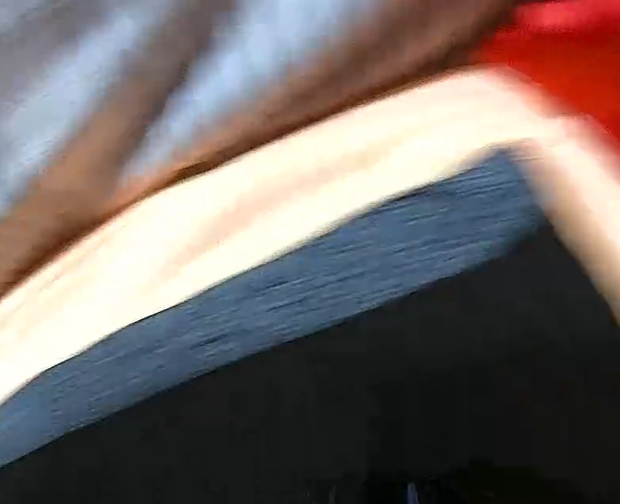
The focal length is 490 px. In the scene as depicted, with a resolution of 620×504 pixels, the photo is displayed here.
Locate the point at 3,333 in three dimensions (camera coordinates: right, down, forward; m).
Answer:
(-0.167, 0.033, 0.224)

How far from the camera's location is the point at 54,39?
0.455 ft

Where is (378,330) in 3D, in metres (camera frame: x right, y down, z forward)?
(0.021, 0.024, 0.147)

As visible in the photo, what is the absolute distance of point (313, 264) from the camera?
0.166 m

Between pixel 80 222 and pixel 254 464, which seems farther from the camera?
pixel 80 222

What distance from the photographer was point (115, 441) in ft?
0.537

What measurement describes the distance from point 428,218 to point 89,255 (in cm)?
15.1

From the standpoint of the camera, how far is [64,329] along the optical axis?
20.2 cm

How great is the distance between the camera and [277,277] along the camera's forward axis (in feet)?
0.555

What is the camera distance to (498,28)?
0.583 feet

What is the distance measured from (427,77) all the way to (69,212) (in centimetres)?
16.0

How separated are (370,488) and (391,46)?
154 mm

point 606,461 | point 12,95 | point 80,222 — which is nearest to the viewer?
point 606,461

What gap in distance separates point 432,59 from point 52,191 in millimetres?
160

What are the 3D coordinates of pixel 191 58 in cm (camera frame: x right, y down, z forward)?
(-4.3, -7.1, 16.2)

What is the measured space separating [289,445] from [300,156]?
108 mm

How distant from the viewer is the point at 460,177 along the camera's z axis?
165 mm

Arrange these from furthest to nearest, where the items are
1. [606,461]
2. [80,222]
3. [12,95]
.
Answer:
[80,222]
[12,95]
[606,461]

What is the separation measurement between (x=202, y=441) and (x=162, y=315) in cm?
5.3

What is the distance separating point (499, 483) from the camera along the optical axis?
0.113 meters

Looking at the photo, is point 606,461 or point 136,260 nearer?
point 606,461

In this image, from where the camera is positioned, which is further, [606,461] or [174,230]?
[174,230]

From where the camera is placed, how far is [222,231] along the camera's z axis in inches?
7.40
